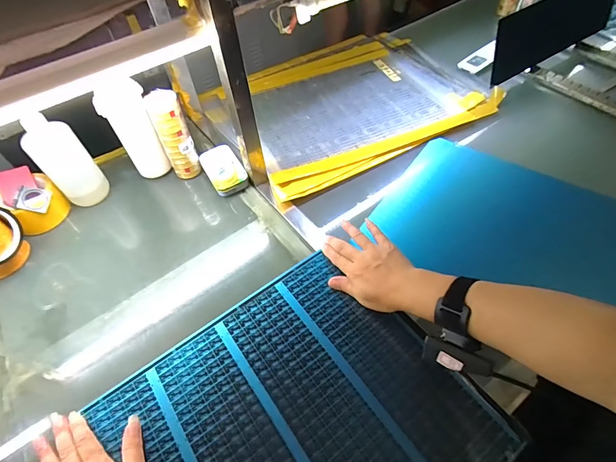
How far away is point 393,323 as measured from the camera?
0.475 metres

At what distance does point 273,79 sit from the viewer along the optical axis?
82.8 cm

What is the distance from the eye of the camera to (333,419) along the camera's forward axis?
411 millimetres

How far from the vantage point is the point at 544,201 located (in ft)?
2.025

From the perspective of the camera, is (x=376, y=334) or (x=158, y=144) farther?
(x=158, y=144)

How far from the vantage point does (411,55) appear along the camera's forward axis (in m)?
0.877

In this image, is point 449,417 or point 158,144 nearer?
point 449,417

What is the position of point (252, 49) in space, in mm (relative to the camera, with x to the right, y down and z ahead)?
(-287, -936, 1795)

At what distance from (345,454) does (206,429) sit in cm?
16.3

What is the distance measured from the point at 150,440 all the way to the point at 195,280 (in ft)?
0.703

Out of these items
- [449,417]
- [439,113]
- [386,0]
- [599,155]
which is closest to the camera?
[449,417]

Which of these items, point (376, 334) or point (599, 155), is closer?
point (376, 334)

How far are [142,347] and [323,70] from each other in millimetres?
723

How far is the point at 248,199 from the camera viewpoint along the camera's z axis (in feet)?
2.051

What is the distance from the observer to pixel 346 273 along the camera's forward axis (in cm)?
49.6

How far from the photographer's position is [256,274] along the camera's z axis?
0.536 metres

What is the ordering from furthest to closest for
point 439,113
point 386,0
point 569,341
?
point 386,0, point 439,113, point 569,341

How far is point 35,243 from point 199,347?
0.379 m

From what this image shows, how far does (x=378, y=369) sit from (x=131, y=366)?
32.9cm

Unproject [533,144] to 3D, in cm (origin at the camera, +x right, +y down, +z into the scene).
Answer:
(62.4, -24.0, 97.8)

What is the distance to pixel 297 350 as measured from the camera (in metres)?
0.459

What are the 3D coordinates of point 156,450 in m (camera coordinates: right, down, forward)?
(-0.175, 0.252, 0.398)

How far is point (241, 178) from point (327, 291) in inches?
10.36
